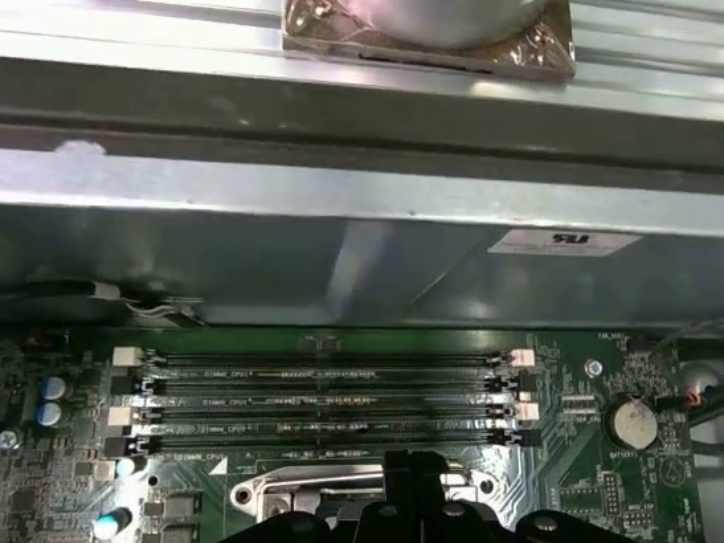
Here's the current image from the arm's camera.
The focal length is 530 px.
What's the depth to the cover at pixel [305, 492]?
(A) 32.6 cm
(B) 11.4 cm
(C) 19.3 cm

(C)

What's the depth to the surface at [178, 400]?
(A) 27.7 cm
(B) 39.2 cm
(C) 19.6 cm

(C)

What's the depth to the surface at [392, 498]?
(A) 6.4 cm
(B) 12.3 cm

(B)

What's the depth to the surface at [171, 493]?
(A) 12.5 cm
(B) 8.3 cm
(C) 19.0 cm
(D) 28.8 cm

(C)

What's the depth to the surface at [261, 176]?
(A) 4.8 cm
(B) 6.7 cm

(B)

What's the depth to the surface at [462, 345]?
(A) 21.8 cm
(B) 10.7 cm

(A)

